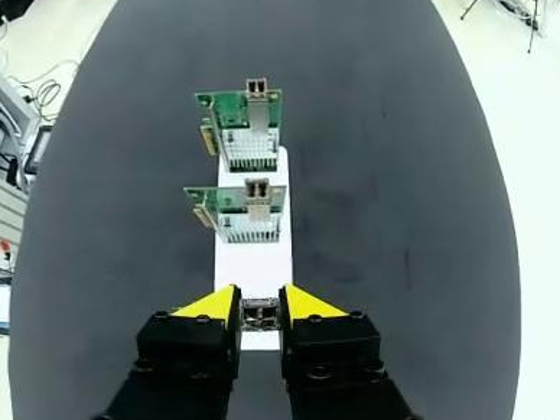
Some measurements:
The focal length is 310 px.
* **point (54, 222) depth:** 323 millimeters.
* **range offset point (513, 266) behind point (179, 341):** 233 millimeters.
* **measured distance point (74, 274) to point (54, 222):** 80 millimeters.
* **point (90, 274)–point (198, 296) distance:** 138 millimeters.
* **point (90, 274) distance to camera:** 307 millimeters.
